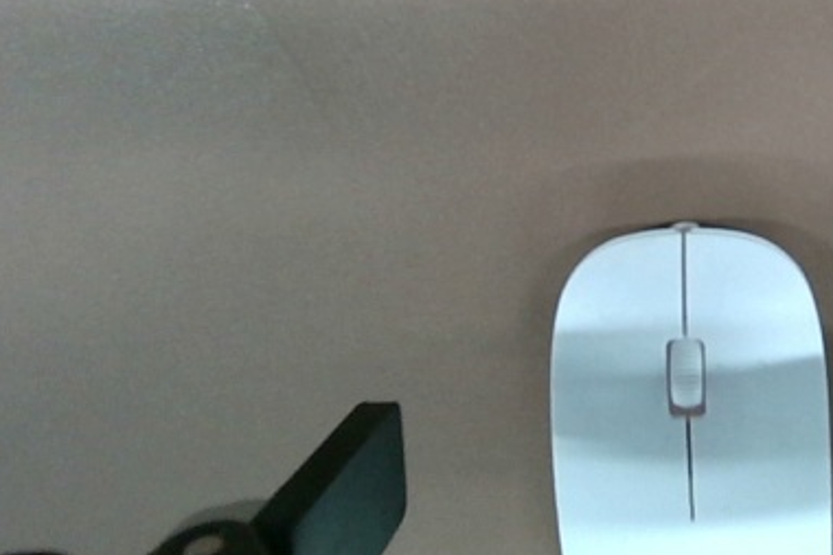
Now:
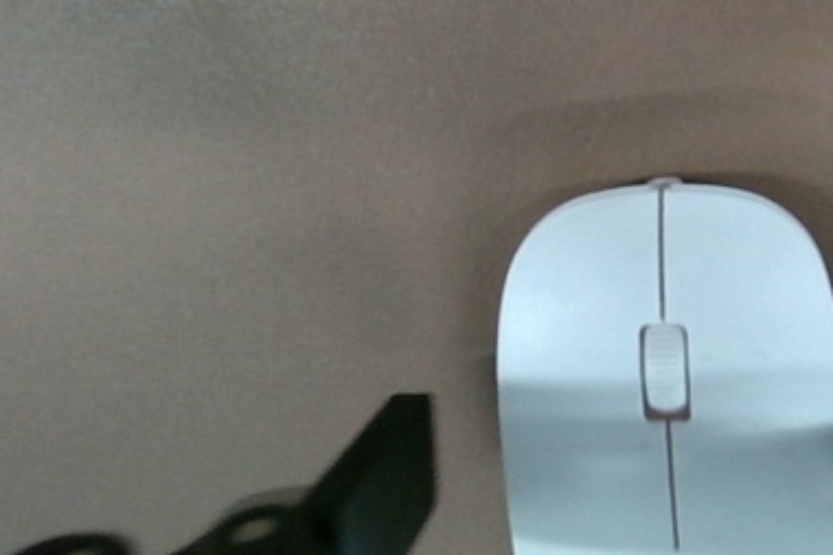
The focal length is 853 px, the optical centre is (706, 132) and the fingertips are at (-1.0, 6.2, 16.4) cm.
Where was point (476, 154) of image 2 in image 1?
[531, 201]
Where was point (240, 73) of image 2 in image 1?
[321, 112]
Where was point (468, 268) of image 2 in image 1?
[521, 293]
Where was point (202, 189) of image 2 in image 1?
[285, 213]
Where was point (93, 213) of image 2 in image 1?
[180, 226]
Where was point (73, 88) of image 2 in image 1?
[172, 115]
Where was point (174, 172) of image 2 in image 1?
[256, 195]
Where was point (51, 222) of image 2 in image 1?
[146, 232]
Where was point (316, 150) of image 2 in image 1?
[391, 187]
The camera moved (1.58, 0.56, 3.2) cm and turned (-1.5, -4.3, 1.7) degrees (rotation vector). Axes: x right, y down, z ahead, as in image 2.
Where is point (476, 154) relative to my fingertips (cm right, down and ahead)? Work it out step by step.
Same point in image 1: (531, 201)
Lens distortion: small
Without the rotation = (531, 201) rotated by (1.5, 4.3, -1.7) degrees = (599, 182)
Parallax in x = 599 − 476 = 123 px
Pixels from centre = 599 − 706 = -107 px
Depth = (focal length × move right − pixels from centre × move ahead) ÷ parallax = (853 × 1.58 − (-107) × 3.2) ÷ 123 = (1347.74 − (-342.4)) ÷ 123 = 1690.14 ÷ 123 = 13.7 cm
Right of the camera = (x − centre x) × depth ÷ focal length = (476 − 706) × 13.7 ÷ 853 = -3.7 cm
Down from the camera = (y − centre y) × depth ÷ focal length = (154 − 132) × 13.7 ÷ 853 = 0.4 cm
Offset = (right, down, depth) − fingertips = (-3.7, 0.4, 13.7) − (-1.0, 6.2, 16.4) = (-2.7, -5.8, -2.7) cm
Is that point where the fingertips would close? no
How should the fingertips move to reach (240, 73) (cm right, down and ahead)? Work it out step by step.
Same point in image 1: (321, 112)
Lens distortion: small
Without the rotation = (321, 112) rotated by (1.5, 4.3, -1.7) degrees = (395, 101)
Parallax in x = 395 − 240 = 155 px
Pixels from centre = 395 − 706 = -311 px
Depth = (focal length × move right − pixels from centre × move ahead) ÷ parallax = (853 × 1.58 − (-311) × 3.2) ÷ 155 = (1347.74 − (-995.2)) ÷ 155 = 2342.94 ÷ 155 = 15.1 cm
Right of the camera = (x − centre x) × depth ÷ focal length = (240 − 706) × 15.1 ÷ 853 = -8.2 cm
Down from the camera = (y − centre y) × depth ÷ focal length = (73 − 132) × 15.1 ÷ 853 = -1.0 cm
Offset = (right, down, depth) − fingertips = (-8.2, -1.0, 15.1) − (-1.0, 6.2, 16.4) = (-7.2, -7.2, -1.3) cm
Is that point where the fingertips would close? no
